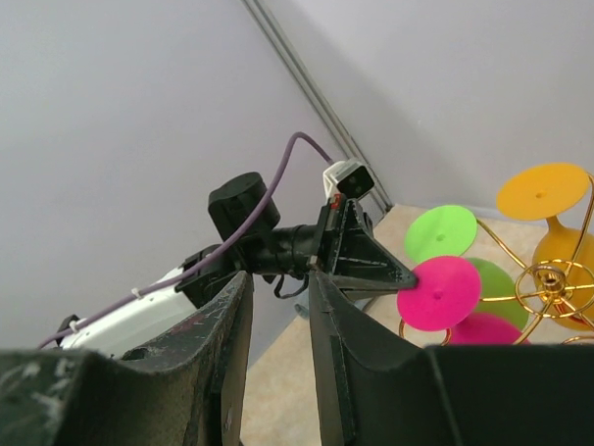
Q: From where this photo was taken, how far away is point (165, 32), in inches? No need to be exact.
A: Around 31 inches.
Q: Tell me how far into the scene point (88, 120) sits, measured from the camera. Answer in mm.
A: Somewhere near 750 millimetres.
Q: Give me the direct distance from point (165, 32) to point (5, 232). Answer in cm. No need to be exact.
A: I get 51 centimetres.
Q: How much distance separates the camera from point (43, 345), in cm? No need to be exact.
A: Its depth is about 47 centimetres.
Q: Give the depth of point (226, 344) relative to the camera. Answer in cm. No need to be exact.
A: 8 centimetres.
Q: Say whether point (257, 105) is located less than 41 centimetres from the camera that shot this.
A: no
